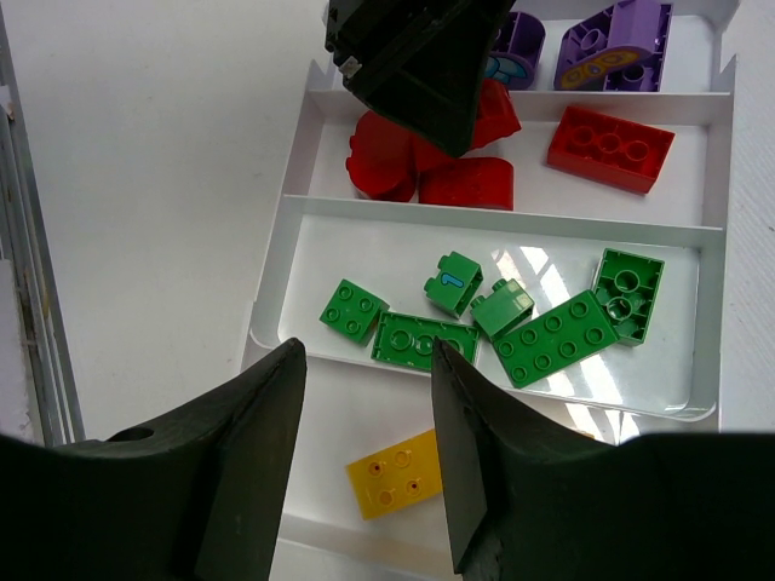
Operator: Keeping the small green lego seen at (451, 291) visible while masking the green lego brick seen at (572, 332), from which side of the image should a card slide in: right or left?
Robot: Right.
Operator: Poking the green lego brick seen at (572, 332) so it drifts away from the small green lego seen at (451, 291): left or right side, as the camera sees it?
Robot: Left.
